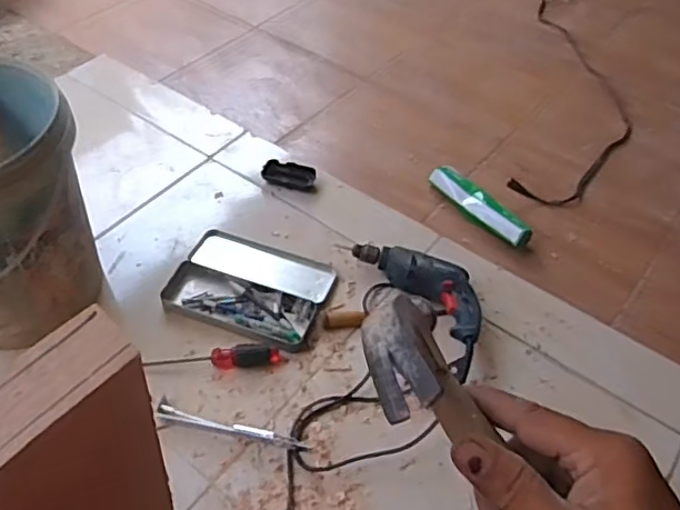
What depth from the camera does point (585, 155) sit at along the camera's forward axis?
4.912 ft

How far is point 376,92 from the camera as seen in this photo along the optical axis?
161.4 centimetres

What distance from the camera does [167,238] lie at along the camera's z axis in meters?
1.220

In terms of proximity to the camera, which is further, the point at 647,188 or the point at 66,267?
the point at 647,188

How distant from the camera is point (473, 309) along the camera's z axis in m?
1.073

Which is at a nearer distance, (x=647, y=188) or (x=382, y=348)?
(x=382, y=348)

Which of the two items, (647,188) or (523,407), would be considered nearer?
(523,407)

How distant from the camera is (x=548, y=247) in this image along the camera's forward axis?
132.4 centimetres

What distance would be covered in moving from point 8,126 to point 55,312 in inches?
12.07

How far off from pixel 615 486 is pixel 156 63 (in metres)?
1.664

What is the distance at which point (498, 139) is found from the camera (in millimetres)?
1528

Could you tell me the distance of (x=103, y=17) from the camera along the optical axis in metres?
1.827

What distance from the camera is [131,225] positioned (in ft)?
4.081

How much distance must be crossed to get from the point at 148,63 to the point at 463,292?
1.115 m

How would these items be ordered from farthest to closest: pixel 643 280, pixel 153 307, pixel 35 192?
pixel 643 280 > pixel 153 307 > pixel 35 192

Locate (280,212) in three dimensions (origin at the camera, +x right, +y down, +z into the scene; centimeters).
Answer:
(-11.8, -8.4, 127.9)

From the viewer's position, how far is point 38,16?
1.800 metres

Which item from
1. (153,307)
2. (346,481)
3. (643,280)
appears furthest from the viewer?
(643,280)

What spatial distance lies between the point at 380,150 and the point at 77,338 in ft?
4.146

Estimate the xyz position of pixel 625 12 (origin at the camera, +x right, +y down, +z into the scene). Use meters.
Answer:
(0.830, -0.708, 1.928)

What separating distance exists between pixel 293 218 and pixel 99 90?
0.608 metres

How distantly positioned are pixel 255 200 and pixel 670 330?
0.802 meters

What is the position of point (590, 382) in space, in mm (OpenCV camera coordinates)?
(392, 199, 1054)
